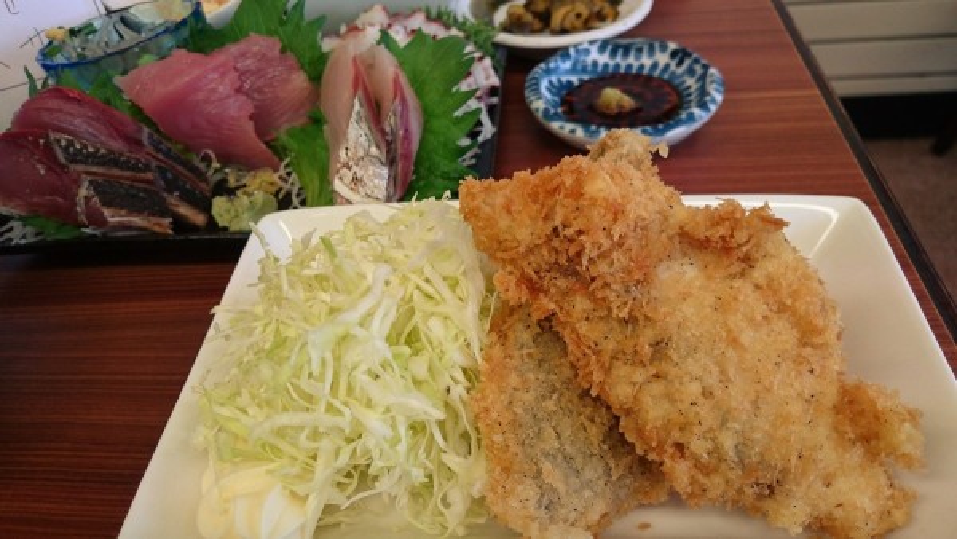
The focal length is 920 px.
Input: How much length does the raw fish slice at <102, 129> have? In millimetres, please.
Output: 76
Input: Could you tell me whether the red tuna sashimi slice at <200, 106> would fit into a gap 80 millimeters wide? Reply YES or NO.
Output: YES.
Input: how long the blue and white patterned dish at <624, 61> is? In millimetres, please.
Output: 90
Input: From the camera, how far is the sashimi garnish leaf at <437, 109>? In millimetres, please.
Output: 395
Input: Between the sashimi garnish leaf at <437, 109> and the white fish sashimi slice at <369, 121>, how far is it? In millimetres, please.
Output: 34
